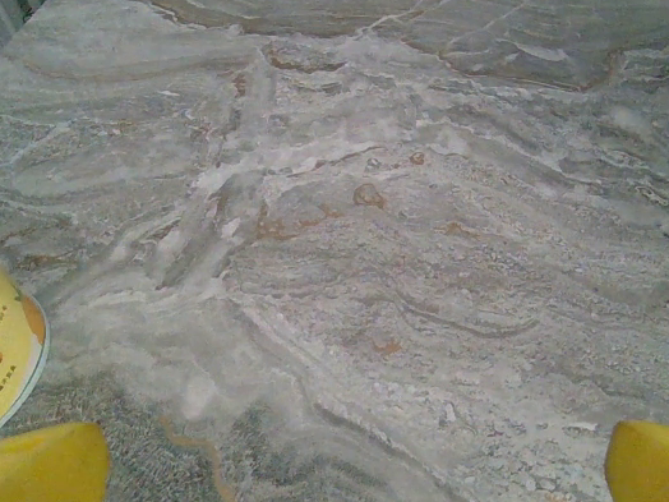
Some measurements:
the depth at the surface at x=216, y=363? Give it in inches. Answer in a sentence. The distance from the camera to the surface at x=216, y=363 is 6.9 inches.
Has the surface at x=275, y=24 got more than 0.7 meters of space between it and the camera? No
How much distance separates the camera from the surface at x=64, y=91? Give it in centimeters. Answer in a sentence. The surface at x=64, y=91 lies at roughly 29.1 centimeters from the camera.
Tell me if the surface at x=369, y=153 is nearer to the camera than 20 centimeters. No
